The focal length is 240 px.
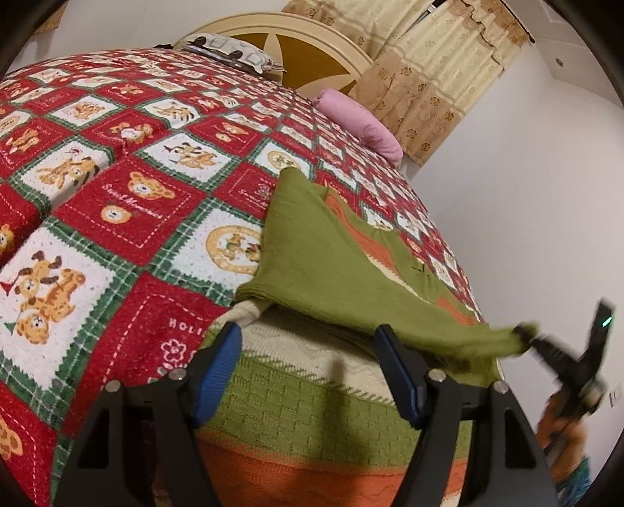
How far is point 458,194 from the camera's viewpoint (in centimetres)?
169.2

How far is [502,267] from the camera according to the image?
1158 millimetres

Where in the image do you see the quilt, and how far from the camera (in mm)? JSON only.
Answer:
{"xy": [128, 195], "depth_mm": 127}

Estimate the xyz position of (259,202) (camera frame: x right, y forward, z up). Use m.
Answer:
(-0.041, 0.209, 0.059)

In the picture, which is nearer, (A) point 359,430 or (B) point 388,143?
(A) point 359,430

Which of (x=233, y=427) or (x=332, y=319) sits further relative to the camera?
(x=332, y=319)

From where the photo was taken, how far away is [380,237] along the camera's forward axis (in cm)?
30.4

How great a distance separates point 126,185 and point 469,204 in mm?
2089

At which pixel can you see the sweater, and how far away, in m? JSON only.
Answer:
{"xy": [312, 393], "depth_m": 0.105}

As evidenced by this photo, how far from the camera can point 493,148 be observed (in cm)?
136.2

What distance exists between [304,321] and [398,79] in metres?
1.705

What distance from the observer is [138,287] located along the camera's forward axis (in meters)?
0.098

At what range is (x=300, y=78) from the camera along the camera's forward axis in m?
1.178

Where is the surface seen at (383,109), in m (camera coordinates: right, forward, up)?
(0.524, 1.268, 1.047)

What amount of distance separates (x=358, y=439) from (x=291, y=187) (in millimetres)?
192

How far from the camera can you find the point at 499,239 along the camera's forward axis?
122.8 centimetres

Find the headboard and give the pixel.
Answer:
[312,51]

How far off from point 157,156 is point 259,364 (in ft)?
0.633

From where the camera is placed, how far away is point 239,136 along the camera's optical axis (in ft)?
0.909

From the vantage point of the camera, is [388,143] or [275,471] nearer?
[275,471]
